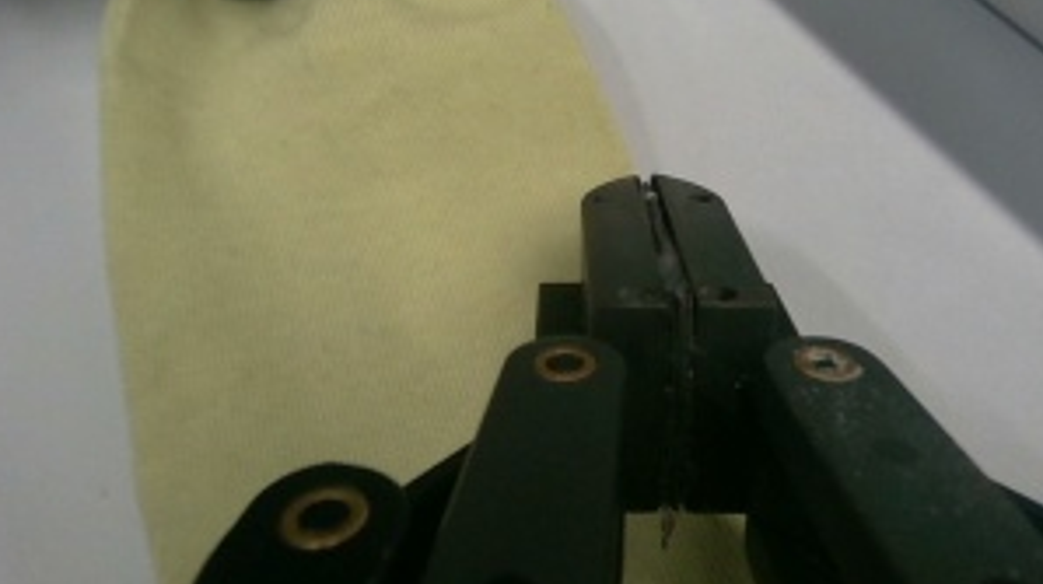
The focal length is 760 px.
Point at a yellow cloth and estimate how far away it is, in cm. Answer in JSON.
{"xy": [362, 141], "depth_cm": 11.6}
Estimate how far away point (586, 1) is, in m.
0.15
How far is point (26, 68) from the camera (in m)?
0.14
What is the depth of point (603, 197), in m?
0.09
